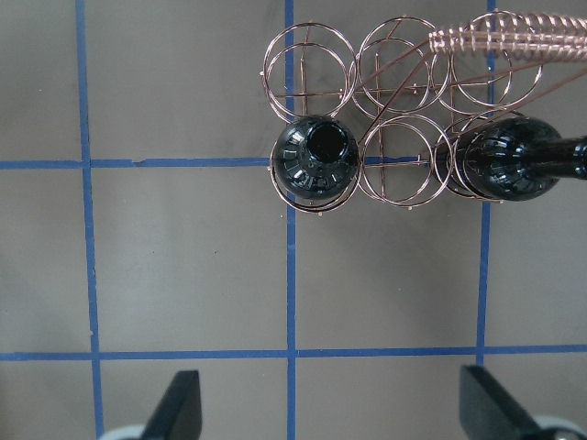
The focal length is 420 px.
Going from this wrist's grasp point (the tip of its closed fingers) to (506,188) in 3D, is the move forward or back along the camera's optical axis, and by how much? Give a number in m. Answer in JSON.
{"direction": "forward", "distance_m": 0.196}

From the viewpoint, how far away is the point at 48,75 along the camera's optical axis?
0.50 metres

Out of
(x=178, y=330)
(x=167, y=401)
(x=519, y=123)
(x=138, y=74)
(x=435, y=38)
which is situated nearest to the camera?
(x=167, y=401)

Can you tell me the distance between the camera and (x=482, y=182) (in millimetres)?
371

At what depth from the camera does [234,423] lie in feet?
1.78

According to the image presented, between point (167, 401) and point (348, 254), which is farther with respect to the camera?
point (348, 254)

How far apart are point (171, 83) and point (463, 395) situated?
46.6 cm

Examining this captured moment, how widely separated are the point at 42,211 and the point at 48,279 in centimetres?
8.4

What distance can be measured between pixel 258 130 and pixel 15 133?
28.9 centimetres

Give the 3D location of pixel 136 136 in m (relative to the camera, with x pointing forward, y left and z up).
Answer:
(0.505, 0.194, 0.097)

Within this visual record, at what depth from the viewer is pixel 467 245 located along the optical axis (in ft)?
1.72

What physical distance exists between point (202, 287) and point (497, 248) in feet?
1.21

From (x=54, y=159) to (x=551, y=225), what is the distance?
611 millimetres

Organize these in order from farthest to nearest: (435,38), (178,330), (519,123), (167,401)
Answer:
(178,330)
(519,123)
(435,38)
(167,401)

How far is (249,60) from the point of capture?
1.635 ft

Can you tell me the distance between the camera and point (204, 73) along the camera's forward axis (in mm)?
499

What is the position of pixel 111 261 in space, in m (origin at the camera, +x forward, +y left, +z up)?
(0.519, 0.230, -0.054)

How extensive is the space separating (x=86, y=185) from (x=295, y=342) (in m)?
0.32

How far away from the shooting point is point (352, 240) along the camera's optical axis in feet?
1.71

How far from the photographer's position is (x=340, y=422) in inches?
21.45

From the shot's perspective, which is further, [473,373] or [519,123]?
[519,123]

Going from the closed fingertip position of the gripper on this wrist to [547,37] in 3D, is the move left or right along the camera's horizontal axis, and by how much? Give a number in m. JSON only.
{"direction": "right", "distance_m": 0.097}

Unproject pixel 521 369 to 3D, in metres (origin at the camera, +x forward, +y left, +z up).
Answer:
(0.542, -0.286, -0.196)

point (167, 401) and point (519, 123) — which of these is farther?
point (519, 123)

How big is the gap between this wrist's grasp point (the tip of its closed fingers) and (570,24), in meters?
0.18

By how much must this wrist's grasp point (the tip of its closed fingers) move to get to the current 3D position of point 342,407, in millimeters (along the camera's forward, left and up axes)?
(383, -45, -184)

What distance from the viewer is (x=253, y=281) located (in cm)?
52.5
